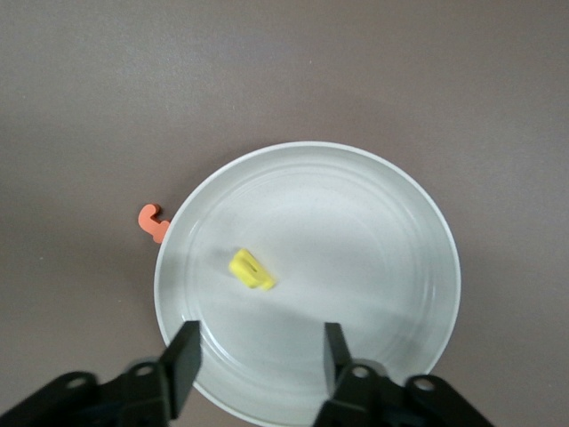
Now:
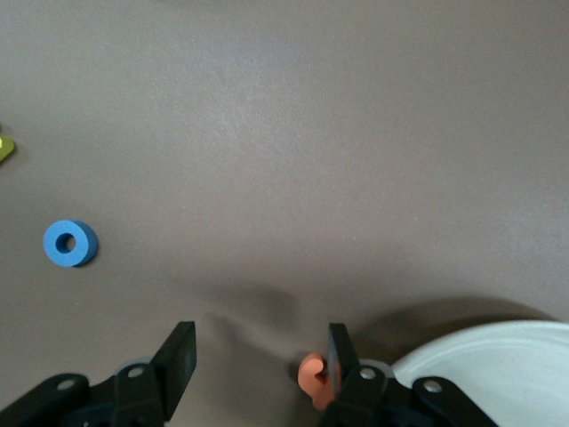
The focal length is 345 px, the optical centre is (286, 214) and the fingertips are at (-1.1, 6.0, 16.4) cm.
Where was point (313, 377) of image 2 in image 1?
[149, 219]
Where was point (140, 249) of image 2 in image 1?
out of view
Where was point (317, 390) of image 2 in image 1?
[154, 228]
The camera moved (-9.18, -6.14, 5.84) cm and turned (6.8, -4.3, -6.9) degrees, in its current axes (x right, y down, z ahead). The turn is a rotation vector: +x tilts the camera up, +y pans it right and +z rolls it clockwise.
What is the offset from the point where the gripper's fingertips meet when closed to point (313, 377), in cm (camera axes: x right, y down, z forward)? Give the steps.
Match in image 1: (149, 219)
Lens distortion: small
Corrected for the turn = (149, 219) rotated by (-6.8, 4.3, 6.9) degrees = (175, 245)
Disparity in x = 175 - 313 = -138 px
Pixels from centre = 175 - 286 = -111 px
Depth = (focal length * move right - pixels from centre * move ahead) / disparity = (345 * (-9.18) - (-111) * 5.84) / (-138) = (-3167.1 - (-648.24)) / (-138) = -2518.86 / (-138) = 18.3 cm
Right of the camera = (x - centre x) * depth / focal length = (313 - 286) * 18.3 / 345 = 1.4 cm
Down from the camera = (y - centre y) * depth / focal length = (377 - 214) * 18.3 / 345 = 8.6 cm
From the fingertips = (right, down, depth) - fingertips = (1.4, 8.6, 18.3) - (-1.1, 6.0, 16.4) = (2.5, 2.6, 1.9) cm
Between the fingers? no
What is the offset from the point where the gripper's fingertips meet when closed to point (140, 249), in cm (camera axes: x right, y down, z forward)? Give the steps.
Match in image 1: out of view, so can't triangulate
Depth ~ 18.7 cm
Right of the camera = (x - centre x) * depth / focal length = (140 - 286) * 18.7 / 345 = -7.9 cm
Down from the camera = (y - centre y) * depth / focal length = (249 - 214) * 18.7 / 345 = 1.9 cm
From the fingertips = (right, down, depth) - fingertips = (-7.9, 1.9, 18.7) - (-1.1, 6.0, 16.4) = (-6.8, -4.1, 2.3) cm
Between the fingers? no
